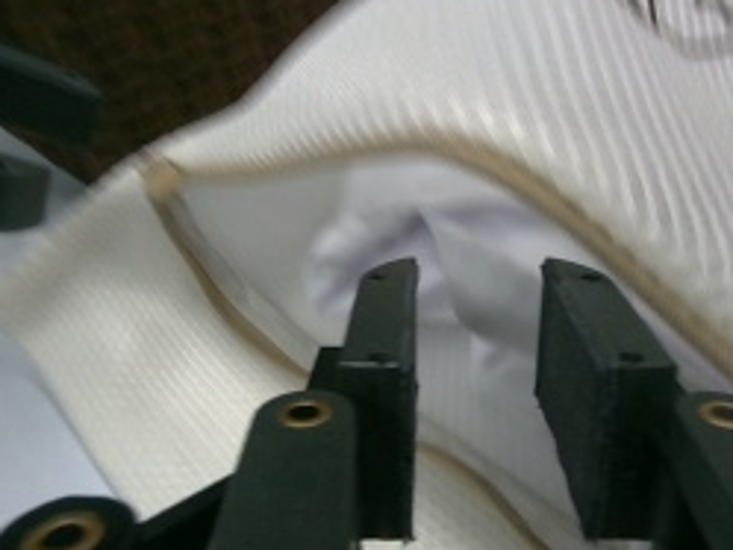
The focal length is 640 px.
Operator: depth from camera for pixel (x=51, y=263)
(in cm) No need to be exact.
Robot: 21 centimeters
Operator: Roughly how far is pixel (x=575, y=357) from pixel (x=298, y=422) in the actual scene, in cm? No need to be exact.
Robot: 4 centimeters
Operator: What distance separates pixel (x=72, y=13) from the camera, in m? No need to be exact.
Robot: 0.26 meters
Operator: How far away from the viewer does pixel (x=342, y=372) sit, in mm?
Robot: 76 millimeters
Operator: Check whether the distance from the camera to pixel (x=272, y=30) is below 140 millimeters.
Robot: no
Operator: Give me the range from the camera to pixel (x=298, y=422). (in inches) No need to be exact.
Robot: 3 inches
